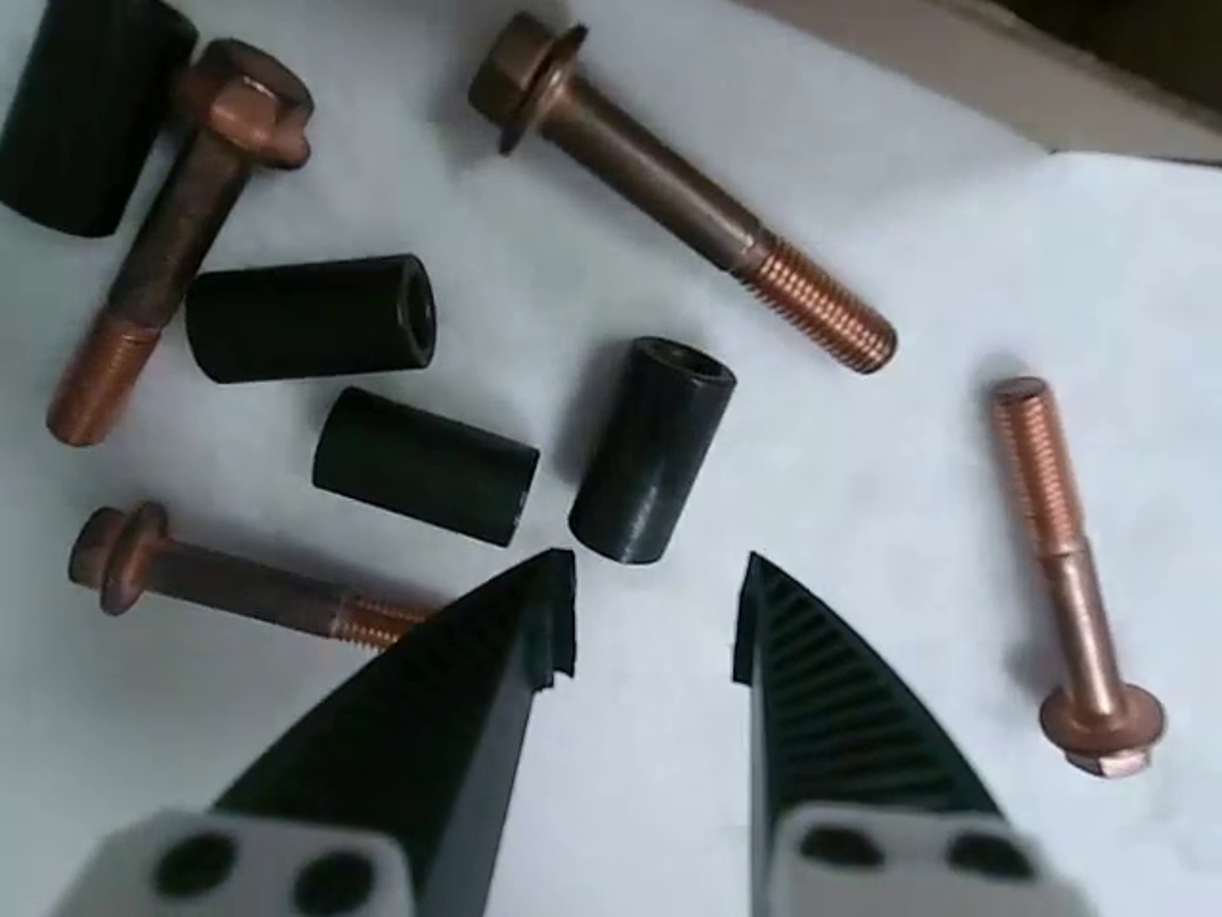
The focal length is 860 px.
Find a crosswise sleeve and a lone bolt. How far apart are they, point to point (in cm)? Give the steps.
Crosswise sleeve: at (424, 467), depth ≈ 14.0 cm
Lone bolt: at (1070, 564), depth ≈ 14.9 cm
Difference across the image ≈ 11.1 cm
Depth difference = 14.9 - 14.0 = 0.9 cm
Straight-line distance = √(difference across the image² + depth difference²) = √(11.1² + 0.9²) = 11.1 cm
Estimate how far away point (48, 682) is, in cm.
17.8
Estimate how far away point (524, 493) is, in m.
0.143
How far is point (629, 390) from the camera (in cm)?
13.8
